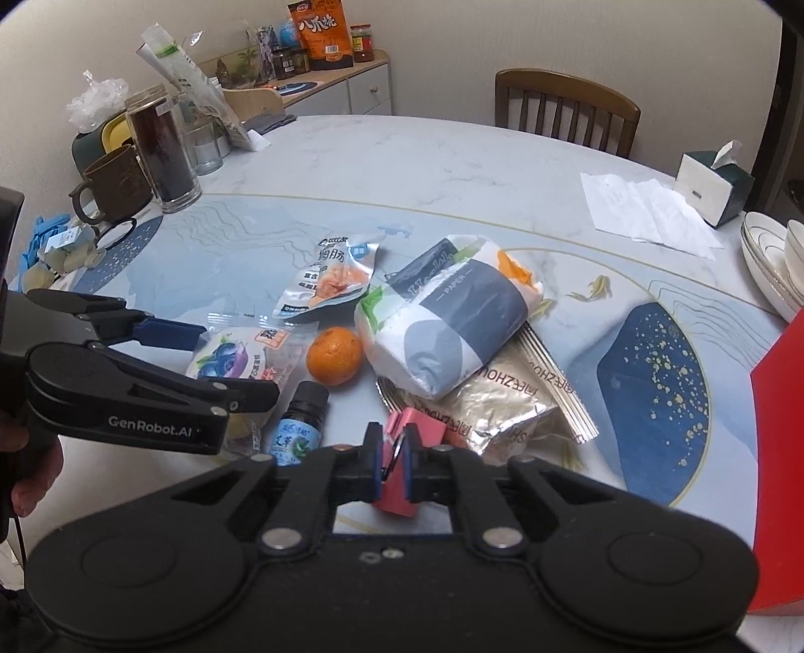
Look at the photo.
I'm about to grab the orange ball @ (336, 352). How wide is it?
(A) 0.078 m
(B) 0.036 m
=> (B) 0.036 m
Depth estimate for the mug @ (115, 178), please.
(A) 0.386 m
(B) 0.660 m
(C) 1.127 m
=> (A) 0.386 m
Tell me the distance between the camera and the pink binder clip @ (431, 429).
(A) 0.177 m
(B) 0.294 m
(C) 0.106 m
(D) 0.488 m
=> (A) 0.177 m
